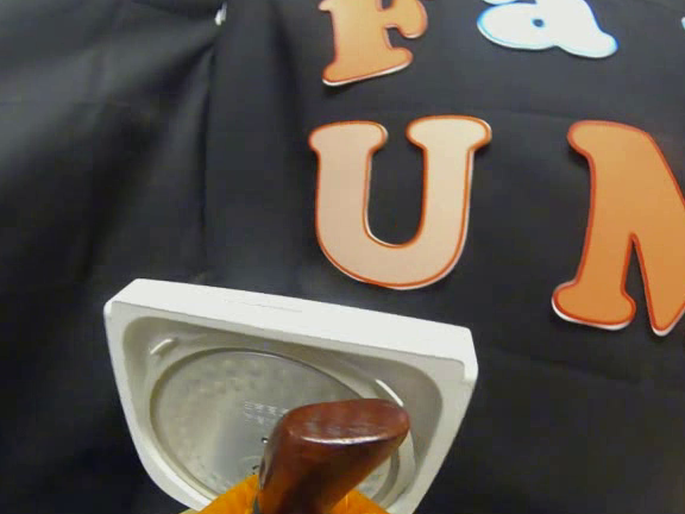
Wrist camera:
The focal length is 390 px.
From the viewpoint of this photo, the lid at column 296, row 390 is 18cm away.
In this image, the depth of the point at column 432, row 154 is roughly 52cm.
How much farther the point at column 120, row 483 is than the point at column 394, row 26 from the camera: 24cm.
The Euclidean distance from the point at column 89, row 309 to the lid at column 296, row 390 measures 74cm.
